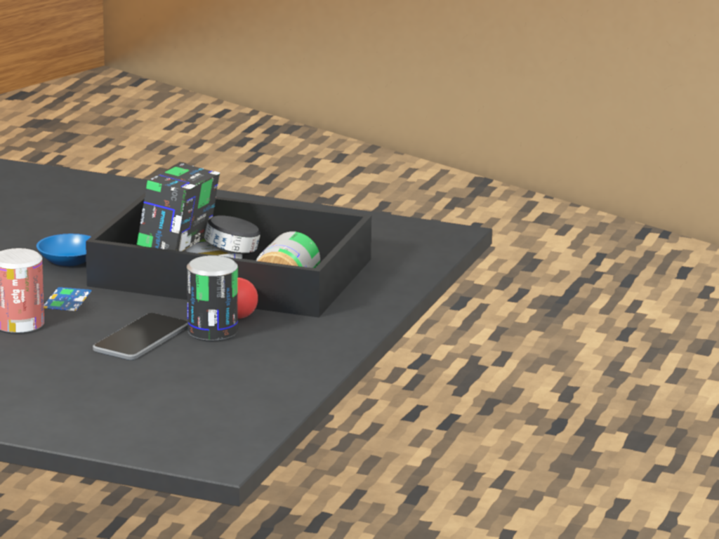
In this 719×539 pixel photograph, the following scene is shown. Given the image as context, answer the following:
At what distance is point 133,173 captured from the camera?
6485mm

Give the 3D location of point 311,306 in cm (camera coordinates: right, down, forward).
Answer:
(-7.2, 5.6, 370.6)

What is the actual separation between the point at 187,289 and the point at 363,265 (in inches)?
15.38

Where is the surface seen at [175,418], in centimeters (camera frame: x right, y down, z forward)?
(-25.1, 20.4, 336.4)

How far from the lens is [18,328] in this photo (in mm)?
3628

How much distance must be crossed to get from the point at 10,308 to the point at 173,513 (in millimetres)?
1126

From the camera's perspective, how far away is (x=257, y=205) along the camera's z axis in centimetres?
395.8

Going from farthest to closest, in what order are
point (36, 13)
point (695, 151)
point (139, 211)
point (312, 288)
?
1. point (36, 13)
2. point (695, 151)
3. point (139, 211)
4. point (312, 288)

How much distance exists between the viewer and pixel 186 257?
3.743m

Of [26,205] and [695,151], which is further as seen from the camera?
[695,151]

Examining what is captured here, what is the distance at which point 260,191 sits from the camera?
636.3 cm

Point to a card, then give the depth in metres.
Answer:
[67,299], 3.763 metres

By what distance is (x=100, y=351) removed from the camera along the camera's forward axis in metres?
3.570

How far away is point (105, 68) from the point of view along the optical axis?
290.65 inches

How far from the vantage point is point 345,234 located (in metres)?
3.927

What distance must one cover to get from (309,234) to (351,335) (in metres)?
0.344

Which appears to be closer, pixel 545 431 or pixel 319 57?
pixel 545 431

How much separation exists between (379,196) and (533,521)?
6.067 feet
